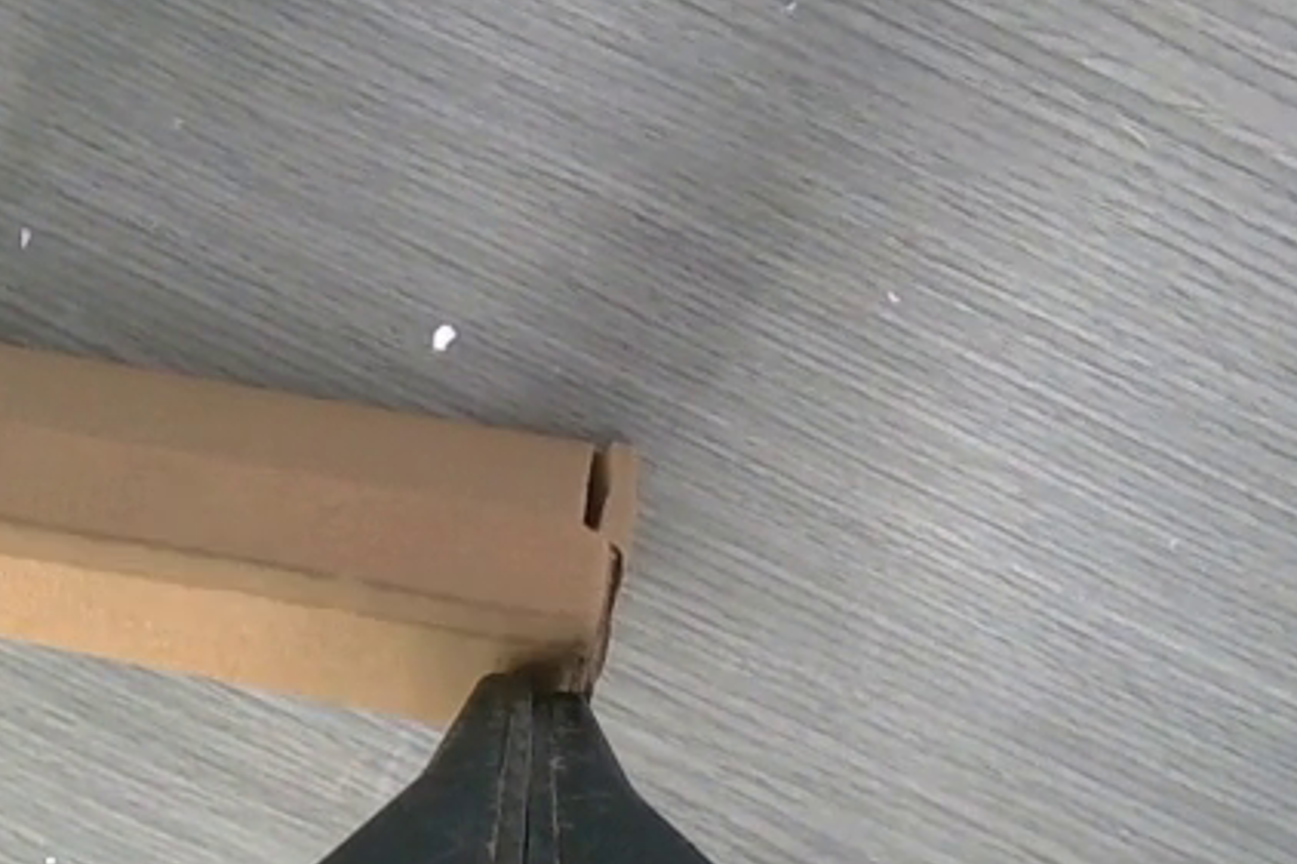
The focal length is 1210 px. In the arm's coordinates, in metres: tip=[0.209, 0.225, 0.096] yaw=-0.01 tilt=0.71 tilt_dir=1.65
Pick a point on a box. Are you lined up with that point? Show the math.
Box: pixel (339, 554)
Spot straight below the gripper: (570, 595)
Error right in the image ≈ -0.022 m
Error up in the image ≈ 0.021 m
Image right, in the arm's axes = (cos(yaw), sin(yaw)) = (cos(-0.01), sin(-0.01)) = (1.000, -0.010)
Image up, in the arm's axes = (-sin(yaw), cos(yaw)) = (0.010, 1.000)
Move = error right × image right + error up × image up = -0.022 × (1.000, -0.010) + 0.021 × (0.010, 1.000) = (-0.022, 0.021) m
New position = tip + move = (0.209, 0.225) + (-0.022, 0.021) = (0.187, 0.246) m
Distance to move = √((-0.022)² + 0.021²) = 0.030 m
Lined up (within 0.02 m)? 0.030 ≥ 0.02, so no
